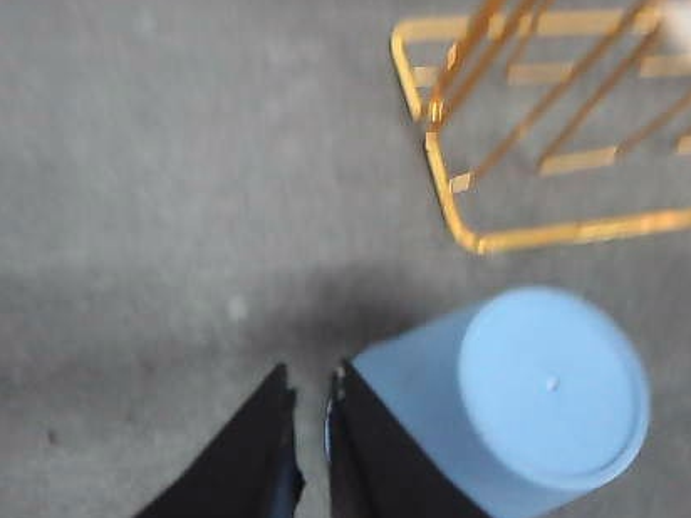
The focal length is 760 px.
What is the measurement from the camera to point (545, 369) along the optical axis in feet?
0.738

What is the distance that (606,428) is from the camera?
0.222 meters

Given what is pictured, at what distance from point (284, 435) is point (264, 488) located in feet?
0.048

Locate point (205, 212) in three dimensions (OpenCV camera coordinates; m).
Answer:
(-0.063, -0.021, 0.339)

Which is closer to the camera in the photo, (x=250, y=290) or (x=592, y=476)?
(x=592, y=476)

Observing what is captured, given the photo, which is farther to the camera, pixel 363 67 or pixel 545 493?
pixel 363 67

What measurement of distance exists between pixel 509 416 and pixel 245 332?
13.8 cm

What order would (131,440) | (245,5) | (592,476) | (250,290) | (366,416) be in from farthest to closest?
1. (245,5)
2. (250,290)
3. (131,440)
4. (592,476)
5. (366,416)

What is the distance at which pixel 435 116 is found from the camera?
0.375 m

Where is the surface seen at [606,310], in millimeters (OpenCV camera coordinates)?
(122, 24, 368)

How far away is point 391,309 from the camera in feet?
1.122

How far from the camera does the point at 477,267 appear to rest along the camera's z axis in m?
0.360

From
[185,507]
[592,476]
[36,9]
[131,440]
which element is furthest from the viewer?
[36,9]

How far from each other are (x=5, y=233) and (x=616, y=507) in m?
0.279

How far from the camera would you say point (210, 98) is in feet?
1.186

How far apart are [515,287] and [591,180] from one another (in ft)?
0.260

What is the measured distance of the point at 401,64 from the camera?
1.294 feet

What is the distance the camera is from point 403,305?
1.129 feet

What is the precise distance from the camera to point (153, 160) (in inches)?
13.46

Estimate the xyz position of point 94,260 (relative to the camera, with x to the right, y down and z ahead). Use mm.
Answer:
(-106, 1, 318)

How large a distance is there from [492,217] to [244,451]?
0.958 ft

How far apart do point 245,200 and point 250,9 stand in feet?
0.363

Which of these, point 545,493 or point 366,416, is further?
point 545,493
